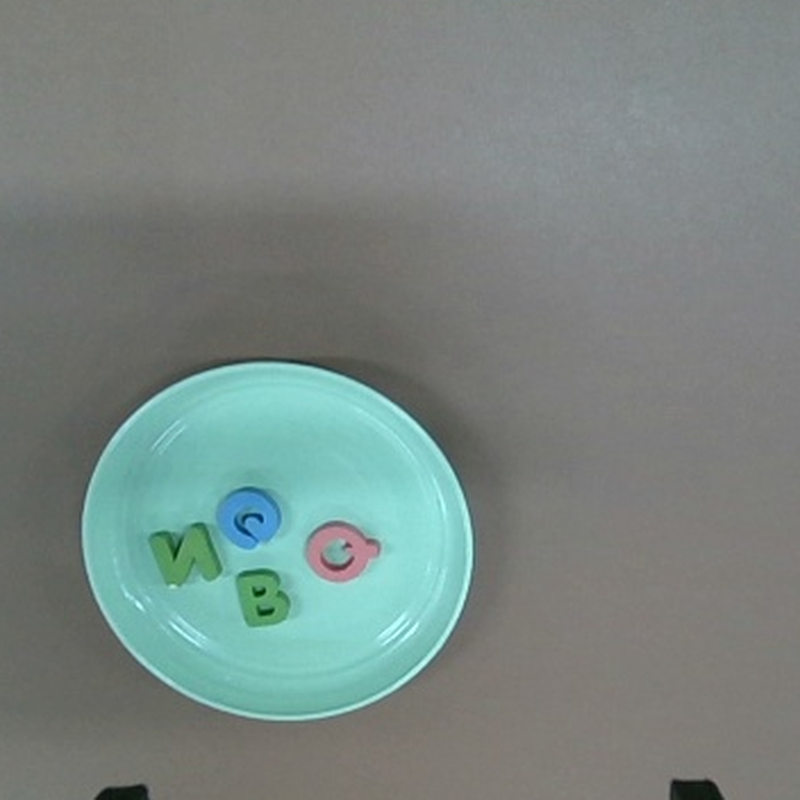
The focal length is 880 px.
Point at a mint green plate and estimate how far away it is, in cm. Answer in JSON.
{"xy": [310, 435], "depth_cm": 45.3}
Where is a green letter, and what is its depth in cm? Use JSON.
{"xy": [178, 555], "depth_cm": 46.7}
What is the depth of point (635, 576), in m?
0.49
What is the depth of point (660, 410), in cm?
45.7
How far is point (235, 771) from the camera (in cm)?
52.0
